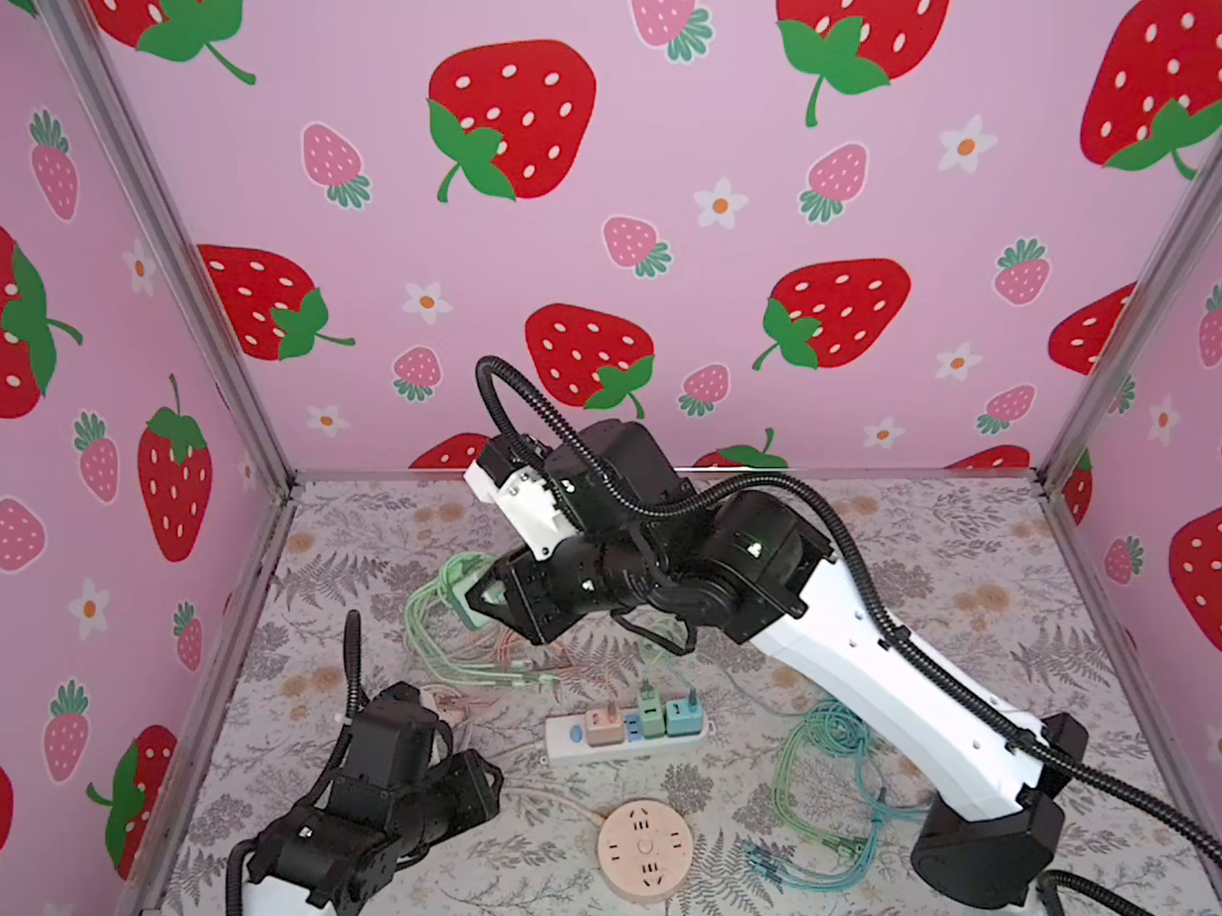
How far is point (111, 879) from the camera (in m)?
0.88
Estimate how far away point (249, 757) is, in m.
0.95
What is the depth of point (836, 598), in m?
0.48
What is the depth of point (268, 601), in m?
1.09
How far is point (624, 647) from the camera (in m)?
1.05
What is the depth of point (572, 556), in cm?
56.9
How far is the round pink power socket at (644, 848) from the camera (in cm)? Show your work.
Edges: (596, 848), (692, 848)
True span: about 10.1 cm
Apparent span = 692 - 596 = 96 px
Focal length: about 810 px
Distance = focal length * true span / apparent span = 810 * 10.1 / 96 = 85.2 cm
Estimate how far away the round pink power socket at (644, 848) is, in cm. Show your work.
Edges: (644, 800), (644, 896)
True span: about 9.6 cm
Apparent span = 896 - 800 = 96 px
Distance = focal length * true span / apparent span = 810 * 9.6 / 96 = 81.0 cm
